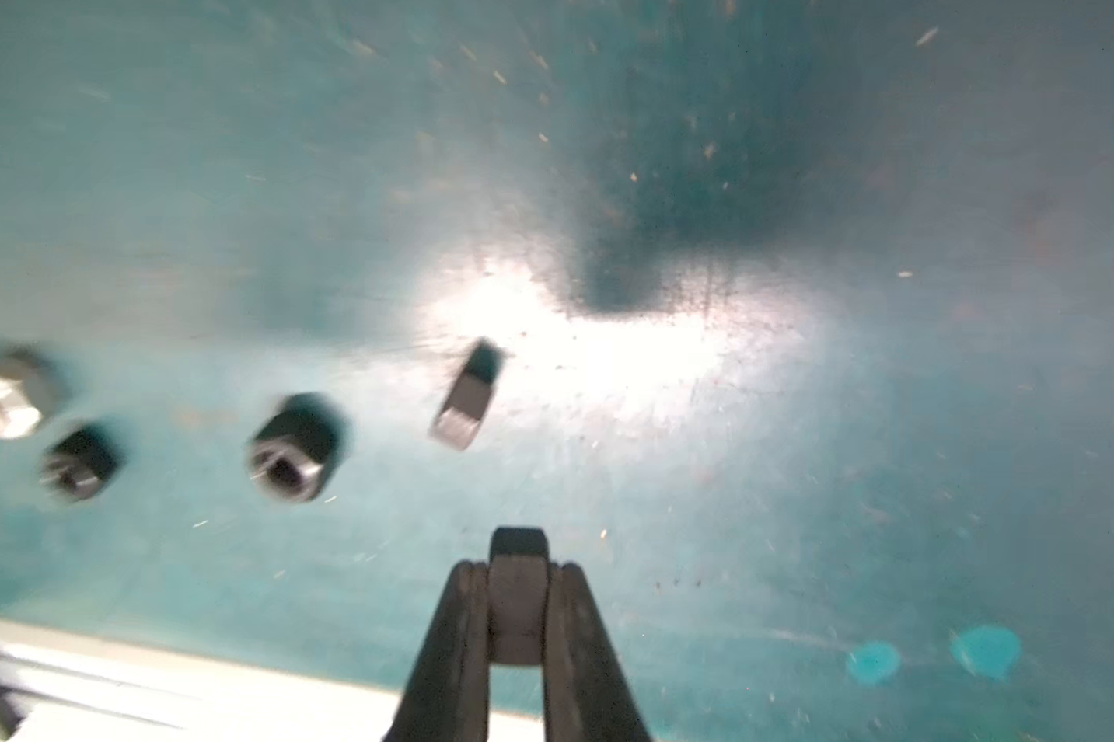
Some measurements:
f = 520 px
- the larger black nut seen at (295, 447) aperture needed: 2.4 cm
